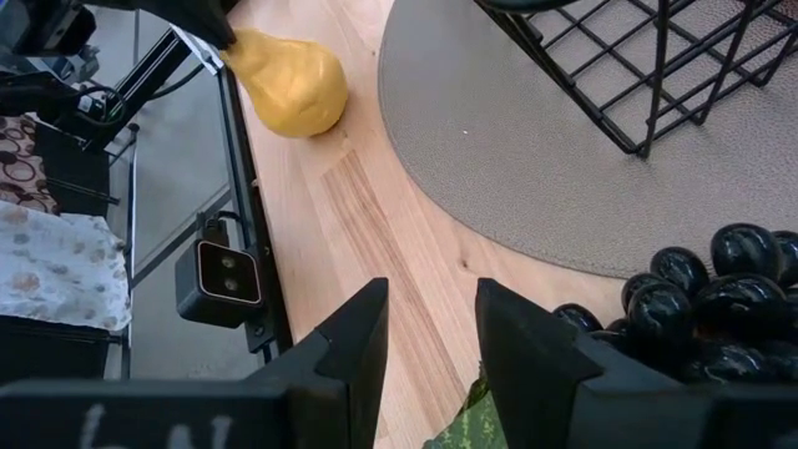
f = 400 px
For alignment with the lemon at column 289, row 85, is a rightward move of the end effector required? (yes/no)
No.

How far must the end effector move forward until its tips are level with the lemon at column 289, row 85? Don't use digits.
Nineteen centimetres.

